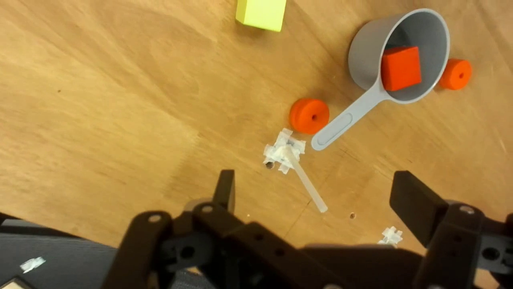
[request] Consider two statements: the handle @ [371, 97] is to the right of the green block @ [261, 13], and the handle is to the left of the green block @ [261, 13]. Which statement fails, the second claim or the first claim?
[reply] the second claim
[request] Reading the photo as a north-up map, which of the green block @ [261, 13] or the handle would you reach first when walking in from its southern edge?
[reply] the handle
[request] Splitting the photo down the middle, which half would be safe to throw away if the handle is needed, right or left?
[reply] left
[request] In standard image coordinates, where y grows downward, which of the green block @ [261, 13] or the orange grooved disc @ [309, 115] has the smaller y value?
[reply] the green block
